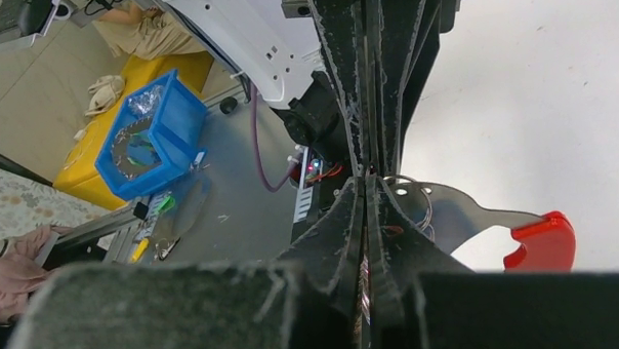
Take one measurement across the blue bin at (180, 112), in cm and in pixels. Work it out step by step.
Physical size ≈ 24.2 cm
Edge pixels: (100, 174), (202, 102)
Apparent size = √((202 - 100)² + (174 - 102)²) = 125 px
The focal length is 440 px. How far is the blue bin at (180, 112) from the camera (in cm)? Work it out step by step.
Distance = focal length × physical size / apparent size = 440 × 24.2 / 125 = 85.2 cm
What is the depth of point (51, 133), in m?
2.459
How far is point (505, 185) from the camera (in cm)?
49.9
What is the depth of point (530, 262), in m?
0.180
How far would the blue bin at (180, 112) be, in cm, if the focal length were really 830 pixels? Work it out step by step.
Distance = focal length × physical size / apparent size = 830 × 24.2 / 125 = 160.7 cm
